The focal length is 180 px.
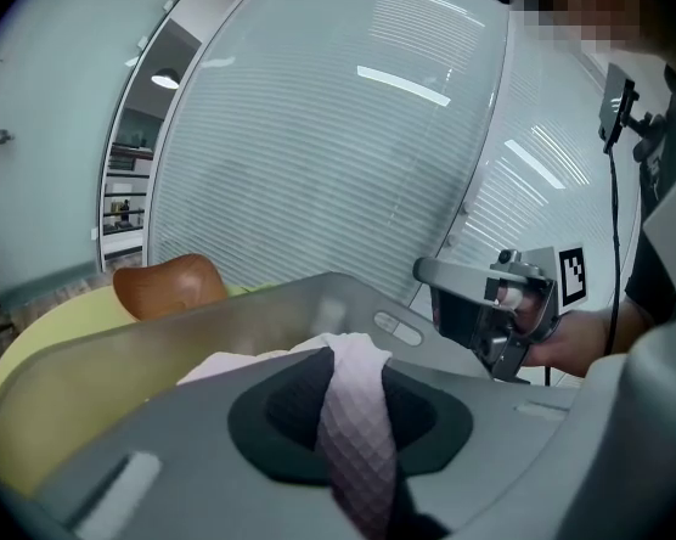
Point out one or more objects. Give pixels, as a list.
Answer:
- pink cloth (353, 429)

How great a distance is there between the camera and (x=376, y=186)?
0.479 m

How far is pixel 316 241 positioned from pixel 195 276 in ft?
1.127

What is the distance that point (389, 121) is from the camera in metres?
0.416

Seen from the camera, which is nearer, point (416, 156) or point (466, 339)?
point (466, 339)

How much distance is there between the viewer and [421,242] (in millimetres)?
510

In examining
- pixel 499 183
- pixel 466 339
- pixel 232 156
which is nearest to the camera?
pixel 466 339

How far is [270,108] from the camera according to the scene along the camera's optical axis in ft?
1.433

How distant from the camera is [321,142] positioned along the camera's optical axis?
45.9cm

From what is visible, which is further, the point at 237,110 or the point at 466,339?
the point at 237,110

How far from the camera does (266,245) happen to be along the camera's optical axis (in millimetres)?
574

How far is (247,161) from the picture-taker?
496 mm

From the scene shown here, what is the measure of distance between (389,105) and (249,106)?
0.446 m

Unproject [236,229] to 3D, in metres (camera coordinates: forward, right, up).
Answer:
(0.570, -0.347, 0.136)

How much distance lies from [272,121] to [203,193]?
0.353 m

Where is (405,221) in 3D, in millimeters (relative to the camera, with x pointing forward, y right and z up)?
(498, 196, 139)

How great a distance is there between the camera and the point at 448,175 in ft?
1.444

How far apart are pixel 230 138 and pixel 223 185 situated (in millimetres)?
165
